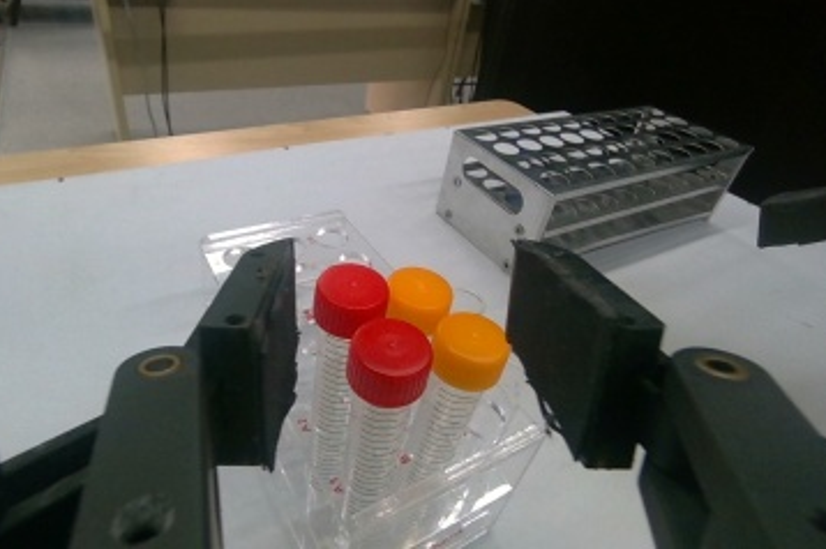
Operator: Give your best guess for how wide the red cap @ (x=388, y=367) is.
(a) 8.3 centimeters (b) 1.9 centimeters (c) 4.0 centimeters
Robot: b
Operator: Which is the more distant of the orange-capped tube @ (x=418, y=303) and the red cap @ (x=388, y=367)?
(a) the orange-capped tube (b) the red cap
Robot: a
